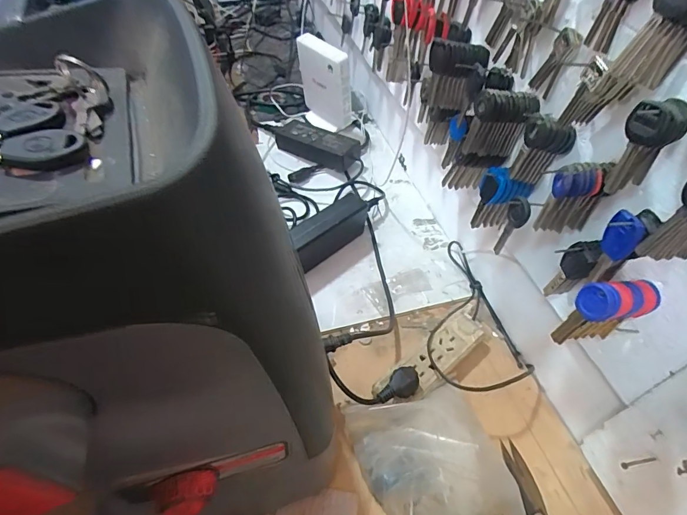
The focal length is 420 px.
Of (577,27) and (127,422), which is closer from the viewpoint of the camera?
(127,422)

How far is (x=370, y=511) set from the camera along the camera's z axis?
1.491 ft

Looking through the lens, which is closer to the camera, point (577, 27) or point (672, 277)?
point (672, 277)

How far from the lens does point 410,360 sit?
541 mm

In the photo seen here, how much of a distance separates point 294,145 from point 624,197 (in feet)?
1.948

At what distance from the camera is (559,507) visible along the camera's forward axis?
0.465 metres

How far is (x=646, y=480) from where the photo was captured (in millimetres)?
401

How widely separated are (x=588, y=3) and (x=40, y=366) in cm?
48.1

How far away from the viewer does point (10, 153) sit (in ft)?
0.617

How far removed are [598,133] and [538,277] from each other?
0.606 feet

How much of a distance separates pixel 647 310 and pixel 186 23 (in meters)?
0.406

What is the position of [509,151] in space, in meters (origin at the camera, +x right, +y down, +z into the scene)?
(0.193, -0.123, 0.486)

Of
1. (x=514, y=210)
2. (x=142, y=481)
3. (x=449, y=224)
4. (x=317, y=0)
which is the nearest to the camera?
(x=142, y=481)

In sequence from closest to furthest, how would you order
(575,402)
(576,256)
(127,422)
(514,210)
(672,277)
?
(127,422) < (672,277) < (576,256) < (514,210) < (575,402)

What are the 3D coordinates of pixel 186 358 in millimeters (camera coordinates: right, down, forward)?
(-74, 48, 203)

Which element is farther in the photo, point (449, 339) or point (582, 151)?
point (449, 339)

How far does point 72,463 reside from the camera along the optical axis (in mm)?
195

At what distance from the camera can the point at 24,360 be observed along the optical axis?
177mm

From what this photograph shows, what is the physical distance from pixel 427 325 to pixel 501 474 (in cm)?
22.1

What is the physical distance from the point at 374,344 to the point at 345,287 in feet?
0.326

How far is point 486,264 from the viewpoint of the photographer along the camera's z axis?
635 millimetres

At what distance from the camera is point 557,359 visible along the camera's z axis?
0.525 metres

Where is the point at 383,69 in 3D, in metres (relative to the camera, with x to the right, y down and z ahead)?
(0.071, -0.332, 0.746)
